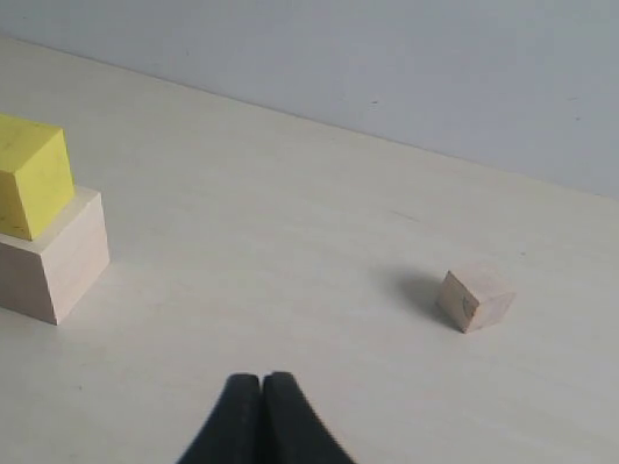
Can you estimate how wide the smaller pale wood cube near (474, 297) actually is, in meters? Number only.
0.054
